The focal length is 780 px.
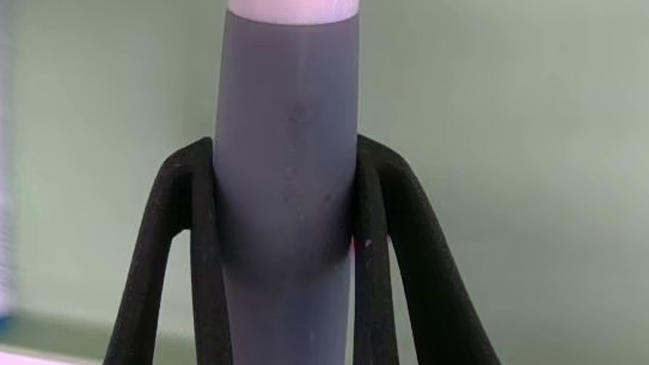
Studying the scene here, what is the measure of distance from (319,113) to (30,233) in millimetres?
145

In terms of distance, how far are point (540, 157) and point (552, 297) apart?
3.8cm

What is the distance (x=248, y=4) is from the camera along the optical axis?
0.09 metres

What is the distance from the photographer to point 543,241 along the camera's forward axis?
7.96 inches

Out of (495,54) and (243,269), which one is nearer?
(243,269)

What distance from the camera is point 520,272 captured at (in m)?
0.20

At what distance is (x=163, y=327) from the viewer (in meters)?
0.22

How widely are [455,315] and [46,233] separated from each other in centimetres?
15.4

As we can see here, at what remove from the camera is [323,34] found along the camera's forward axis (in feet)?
0.30

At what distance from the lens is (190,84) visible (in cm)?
19.5

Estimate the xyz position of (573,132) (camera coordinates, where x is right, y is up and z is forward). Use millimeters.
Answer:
(57, 12, 193)

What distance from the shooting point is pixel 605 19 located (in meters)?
0.18

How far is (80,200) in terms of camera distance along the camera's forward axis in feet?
0.68

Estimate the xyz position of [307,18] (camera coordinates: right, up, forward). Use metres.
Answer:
(-0.002, 0.019, 0.091)

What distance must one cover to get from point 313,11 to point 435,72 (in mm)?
103

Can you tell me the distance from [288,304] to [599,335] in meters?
0.13

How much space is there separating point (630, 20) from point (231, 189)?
11.8cm

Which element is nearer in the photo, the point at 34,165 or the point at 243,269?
the point at 243,269

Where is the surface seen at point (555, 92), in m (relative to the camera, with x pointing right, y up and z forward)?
(0.052, 0.021, 0.190)

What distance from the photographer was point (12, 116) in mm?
202
